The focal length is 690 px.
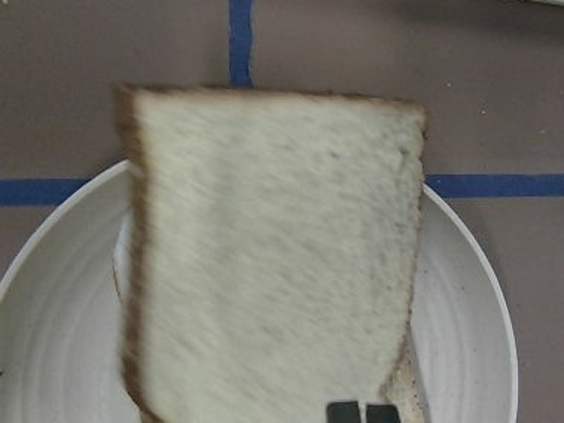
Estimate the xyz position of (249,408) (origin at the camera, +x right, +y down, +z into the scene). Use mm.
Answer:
(-10, 61, 218)

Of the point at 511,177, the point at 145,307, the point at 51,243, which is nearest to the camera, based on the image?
the point at 145,307

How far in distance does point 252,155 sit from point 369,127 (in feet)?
0.126

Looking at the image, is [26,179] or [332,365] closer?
[332,365]

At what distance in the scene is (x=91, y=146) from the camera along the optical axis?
0.260 meters

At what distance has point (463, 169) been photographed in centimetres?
28.6

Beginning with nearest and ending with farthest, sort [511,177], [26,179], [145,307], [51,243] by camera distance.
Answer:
[145,307]
[51,243]
[26,179]
[511,177]

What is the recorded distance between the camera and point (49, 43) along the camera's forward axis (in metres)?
0.256

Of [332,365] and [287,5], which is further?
[287,5]

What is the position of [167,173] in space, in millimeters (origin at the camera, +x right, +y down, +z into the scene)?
(-34, -11, 208)

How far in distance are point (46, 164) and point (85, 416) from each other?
0.304ft

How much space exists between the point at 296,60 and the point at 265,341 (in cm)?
11.4

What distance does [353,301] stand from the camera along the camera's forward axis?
0.223 meters

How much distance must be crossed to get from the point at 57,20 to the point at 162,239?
0.336 ft

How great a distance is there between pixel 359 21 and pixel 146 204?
0.403 ft

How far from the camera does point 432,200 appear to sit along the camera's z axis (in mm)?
257

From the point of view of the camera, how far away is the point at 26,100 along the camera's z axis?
0.255 m

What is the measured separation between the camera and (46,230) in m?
0.232

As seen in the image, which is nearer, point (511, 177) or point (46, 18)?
point (46, 18)

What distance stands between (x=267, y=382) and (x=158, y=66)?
0.124 meters

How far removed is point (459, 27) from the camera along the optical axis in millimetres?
283

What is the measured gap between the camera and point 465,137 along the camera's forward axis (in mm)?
285

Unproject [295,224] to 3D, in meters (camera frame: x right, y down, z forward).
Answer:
(0.004, 0.004, 0.215)
